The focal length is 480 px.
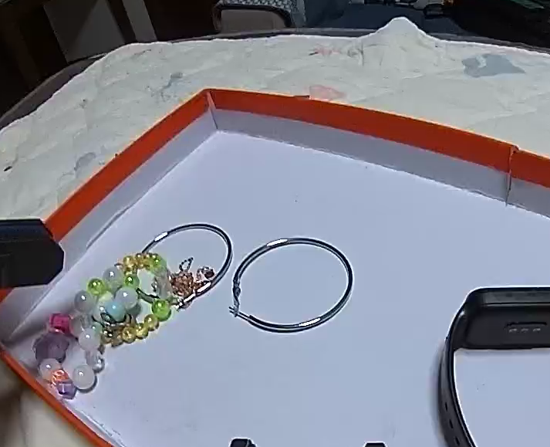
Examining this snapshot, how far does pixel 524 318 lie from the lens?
0.14 m

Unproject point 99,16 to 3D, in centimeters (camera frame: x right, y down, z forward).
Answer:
(-105.2, -130.4, 256.6)

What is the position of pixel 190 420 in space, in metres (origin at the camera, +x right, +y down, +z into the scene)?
(-0.031, 0.069, 0.156)

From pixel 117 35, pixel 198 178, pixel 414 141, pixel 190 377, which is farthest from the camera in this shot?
pixel 117 35

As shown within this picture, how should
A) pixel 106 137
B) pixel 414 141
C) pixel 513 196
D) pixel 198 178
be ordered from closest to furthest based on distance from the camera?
1. pixel 513 196
2. pixel 414 141
3. pixel 198 178
4. pixel 106 137

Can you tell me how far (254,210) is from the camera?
0.23 meters

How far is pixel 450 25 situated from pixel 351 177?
1359 mm

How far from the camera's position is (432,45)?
14.02 inches

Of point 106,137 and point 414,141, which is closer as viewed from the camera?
point 414,141

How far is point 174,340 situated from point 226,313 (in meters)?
0.02

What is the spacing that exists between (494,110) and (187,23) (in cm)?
248.2

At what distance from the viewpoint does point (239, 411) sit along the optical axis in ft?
0.51

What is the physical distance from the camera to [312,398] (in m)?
0.15

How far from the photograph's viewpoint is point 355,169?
9.60 inches

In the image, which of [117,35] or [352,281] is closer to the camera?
[352,281]

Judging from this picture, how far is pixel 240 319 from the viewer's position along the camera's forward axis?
18.6 cm

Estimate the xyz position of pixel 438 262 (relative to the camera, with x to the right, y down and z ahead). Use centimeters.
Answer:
(6.7, 1.4, 18.7)

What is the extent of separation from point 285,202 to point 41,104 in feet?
1.30

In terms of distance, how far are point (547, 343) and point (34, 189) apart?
0.34m

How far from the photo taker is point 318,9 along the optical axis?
56.05 inches

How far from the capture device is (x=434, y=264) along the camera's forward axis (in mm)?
187

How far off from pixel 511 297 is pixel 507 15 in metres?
1.37

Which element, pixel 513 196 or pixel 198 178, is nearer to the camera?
pixel 513 196
